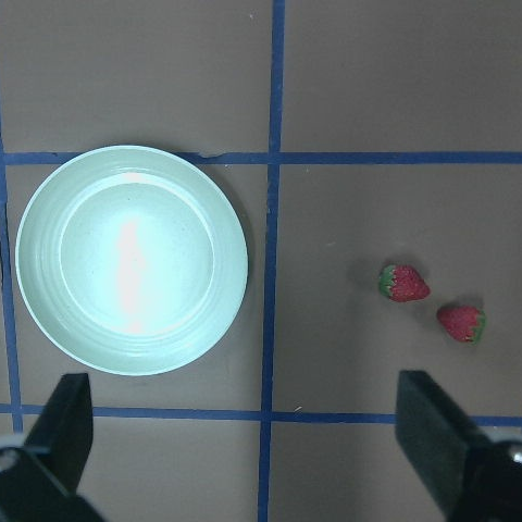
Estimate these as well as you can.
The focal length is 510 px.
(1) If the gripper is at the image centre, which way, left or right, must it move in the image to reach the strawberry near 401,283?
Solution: Right.
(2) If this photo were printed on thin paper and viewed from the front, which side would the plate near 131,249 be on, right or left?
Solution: Left.
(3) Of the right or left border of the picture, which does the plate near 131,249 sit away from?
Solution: Right.
